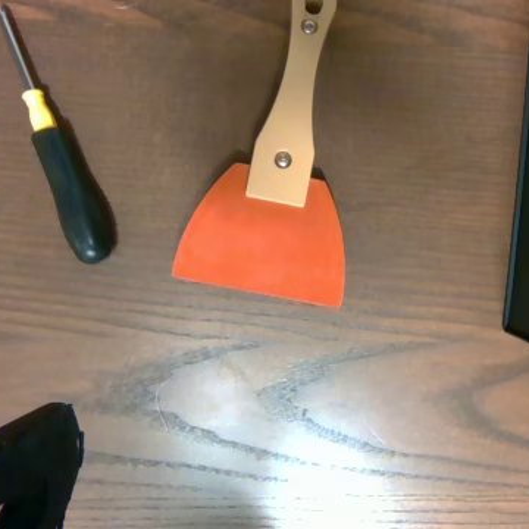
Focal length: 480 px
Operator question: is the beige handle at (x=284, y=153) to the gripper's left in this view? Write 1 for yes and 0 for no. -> 1
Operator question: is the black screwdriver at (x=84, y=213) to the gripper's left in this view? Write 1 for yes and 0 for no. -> 1
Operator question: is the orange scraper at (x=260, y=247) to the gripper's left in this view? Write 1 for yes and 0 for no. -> 1
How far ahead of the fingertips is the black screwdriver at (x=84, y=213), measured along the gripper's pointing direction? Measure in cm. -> 17.1 cm along the approach axis.
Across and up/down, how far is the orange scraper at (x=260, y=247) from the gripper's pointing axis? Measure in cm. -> Go 3.0 cm left and 3.8 cm down.
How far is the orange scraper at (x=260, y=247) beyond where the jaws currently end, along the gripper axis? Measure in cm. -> Around 17.6 cm forward.
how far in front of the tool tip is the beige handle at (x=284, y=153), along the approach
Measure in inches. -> 7.7 in forward.
